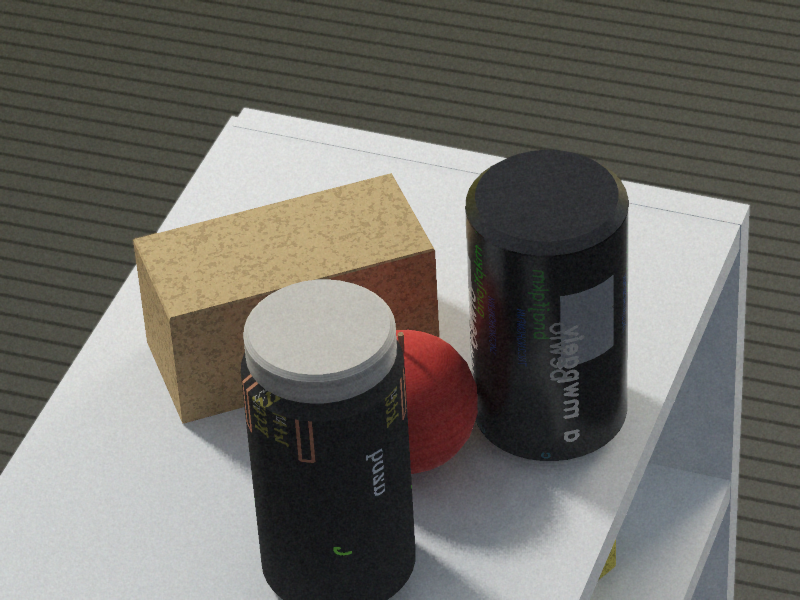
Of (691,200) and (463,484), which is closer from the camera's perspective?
(463,484)

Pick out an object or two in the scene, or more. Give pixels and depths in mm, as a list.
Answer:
- box (265, 257): 1298 mm

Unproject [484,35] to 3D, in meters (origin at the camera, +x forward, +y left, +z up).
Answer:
(3.375, -0.094, 0.293)

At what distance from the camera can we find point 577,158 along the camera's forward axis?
48.93 inches

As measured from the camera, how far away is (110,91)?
3.33 metres

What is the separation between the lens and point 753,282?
9.991ft

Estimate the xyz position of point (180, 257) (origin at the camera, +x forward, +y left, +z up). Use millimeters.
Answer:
(1301, 94, 18)

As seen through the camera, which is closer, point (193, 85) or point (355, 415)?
point (355, 415)

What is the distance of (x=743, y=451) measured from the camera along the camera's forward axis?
2866 mm

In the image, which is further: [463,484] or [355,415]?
[463,484]

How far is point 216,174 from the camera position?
1440 mm

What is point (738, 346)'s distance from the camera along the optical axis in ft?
4.75

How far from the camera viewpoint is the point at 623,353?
1267 millimetres

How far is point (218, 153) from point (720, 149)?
180.7 cm

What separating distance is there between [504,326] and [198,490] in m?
0.15

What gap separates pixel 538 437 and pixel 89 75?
7.023 ft

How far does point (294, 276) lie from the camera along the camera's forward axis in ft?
4.23

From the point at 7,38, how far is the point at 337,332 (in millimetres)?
2315
